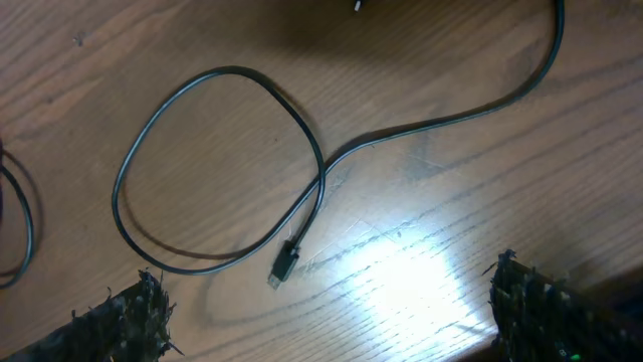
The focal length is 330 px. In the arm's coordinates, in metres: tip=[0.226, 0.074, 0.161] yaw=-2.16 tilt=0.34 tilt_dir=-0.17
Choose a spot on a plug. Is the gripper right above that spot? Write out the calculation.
Plug: pixel (288, 254)
Where the gripper would land: (349, 197)
Error right in the image: about -0.049 m
Error up in the image: about -0.049 m
Image right, in the arm's axes = (cos(yaw), sin(yaw)) = (cos(-2.16), sin(-2.16)) = (-0.556, -0.831)
Image up, in the arm's axes = (-sin(yaw), cos(yaw)) = (0.831, -0.556)
Move = error right * image right + error up * image up = -0.049 * (-0.556, -0.831) + (-0.049) * (0.831, -0.556) = (-0.013, 0.068) m
Target = tip + move = (0.226, 0.074) + (-0.013, 0.068) = (0.213, 0.142) m
Distance to move = sqrt((-0.013)^2 + 0.068^2) = 0.069 m
Lined up (within 0.02 m)? 0.069 >= 0.02, so no
